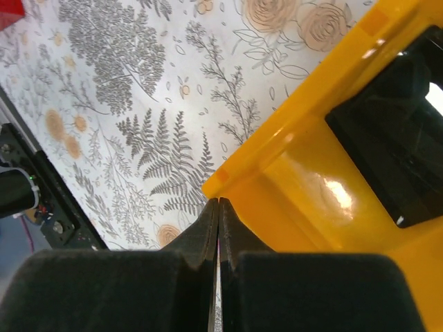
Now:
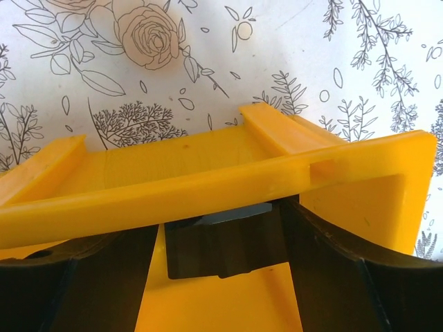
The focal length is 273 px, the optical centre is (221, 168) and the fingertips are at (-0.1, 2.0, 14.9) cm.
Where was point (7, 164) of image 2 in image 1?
[241, 140]
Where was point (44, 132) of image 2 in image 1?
[261, 115]
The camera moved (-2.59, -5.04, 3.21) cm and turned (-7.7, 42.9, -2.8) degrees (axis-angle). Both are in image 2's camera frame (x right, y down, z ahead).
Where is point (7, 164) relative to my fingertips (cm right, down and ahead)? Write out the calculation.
In image 1: (241, 140)
Lens distortion: small
Without the rotation = (241, 140) rotated by (7.7, -42.9, 2.8) degrees = (2, 82)
Disparity in y = 82 - 164 = -82 px
Pixels from centre = 82 - 168 = -86 px
Depth = (focal length × move down - pixels from centre × move ahead) / disparity = (273 × (-5.04) - (-86) × 3.21) / (-82) = (-1375.92 - (-276.06)) / (-82) = -1099.86 / (-82) = 13.4 cm
Right of the camera ≈ -10.7 cm
Down from the camera ≈ -0.2 cm
From the fingertips = (right, down, depth) - fingertips = (-10.7, -0.2, 13.4) - (-0.1, 2.0, 14.9) = (-10.6, -2.2, -1.5) cm
Between the fingers? no
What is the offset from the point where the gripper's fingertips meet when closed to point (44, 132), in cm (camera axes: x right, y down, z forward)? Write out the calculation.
In image 1: (261, 115)
Lens distortion: small
Without the rotation = (261, 115) rotated by (7.7, -42.9, 2.8) degrees = (34, 55)
Disparity in y = 55 - 132 = -77 px
Pixels from centre = 55 - 168 = -113 px
Depth = (focal length × move down - pixels from centre × move ahead) / disparity = (273 × (-5.04) - (-113) × 3.21) / (-77) = (-1375.92 - (-362.73)) / (-77) = -1013.19 / (-77) = 13.2 cm
Right of the camera ≈ -8.7 cm
Down from the camera ≈ -1.8 cm
From the fingertips = (right, down, depth) - fingertips = (-8.7, -1.8, 13.2) - (-0.1, 2.0, 14.9) = (-8.6, -3.8, -1.7) cm
Between the fingers? no
